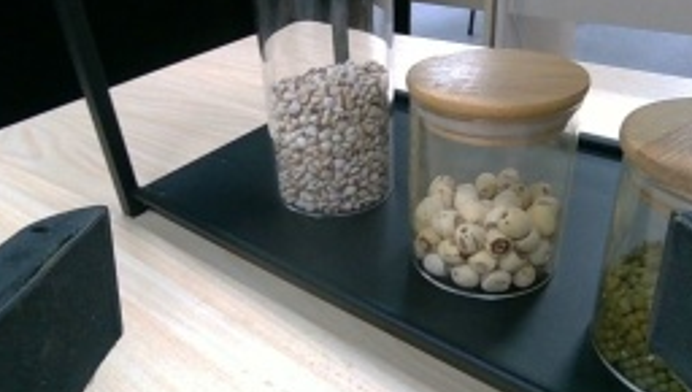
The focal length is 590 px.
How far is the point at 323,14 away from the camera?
27.8cm

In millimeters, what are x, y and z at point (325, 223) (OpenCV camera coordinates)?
(-11, 15, 321)

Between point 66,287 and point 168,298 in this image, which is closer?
point 66,287

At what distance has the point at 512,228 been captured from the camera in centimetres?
24.8

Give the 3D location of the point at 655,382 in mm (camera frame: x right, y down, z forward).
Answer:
(107, 65, 207)

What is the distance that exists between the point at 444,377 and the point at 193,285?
133 millimetres

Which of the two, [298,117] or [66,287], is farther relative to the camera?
[298,117]

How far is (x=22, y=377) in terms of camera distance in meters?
0.066

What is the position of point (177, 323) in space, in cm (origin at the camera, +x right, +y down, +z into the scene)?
(-7.9, 5.9, 27.1)

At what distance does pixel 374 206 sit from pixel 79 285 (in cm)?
26.1

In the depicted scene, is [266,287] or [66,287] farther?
[266,287]

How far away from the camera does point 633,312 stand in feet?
0.671

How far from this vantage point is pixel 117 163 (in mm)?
343

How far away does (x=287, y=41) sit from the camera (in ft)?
0.931

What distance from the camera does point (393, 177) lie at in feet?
1.183

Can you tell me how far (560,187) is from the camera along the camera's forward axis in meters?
0.251

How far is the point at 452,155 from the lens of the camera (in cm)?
23.3

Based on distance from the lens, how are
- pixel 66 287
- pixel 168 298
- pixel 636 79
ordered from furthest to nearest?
pixel 636 79 > pixel 168 298 > pixel 66 287

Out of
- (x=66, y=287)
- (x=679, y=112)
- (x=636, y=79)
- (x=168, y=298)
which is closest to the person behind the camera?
(x=66, y=287)

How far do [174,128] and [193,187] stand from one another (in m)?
0.123

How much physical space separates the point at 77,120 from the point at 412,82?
371mm

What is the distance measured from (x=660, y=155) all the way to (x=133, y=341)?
221mm

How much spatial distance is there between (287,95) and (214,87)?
27.5 cm
